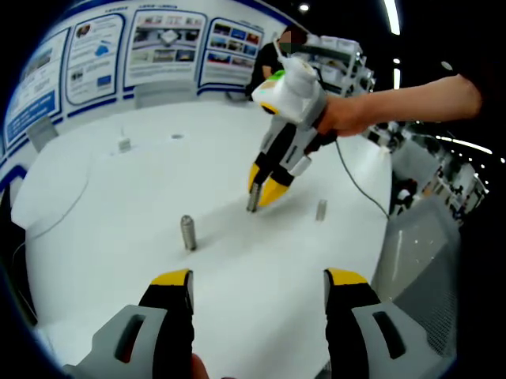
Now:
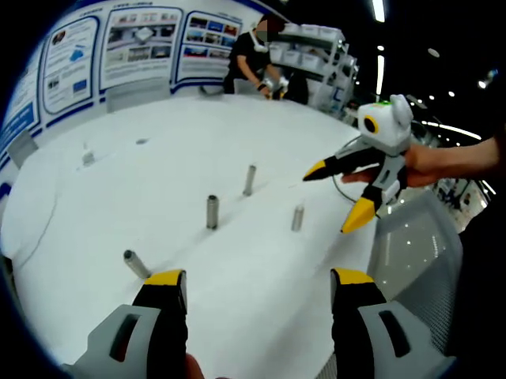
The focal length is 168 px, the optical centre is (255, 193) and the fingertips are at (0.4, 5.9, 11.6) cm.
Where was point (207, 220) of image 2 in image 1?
[247, 203]
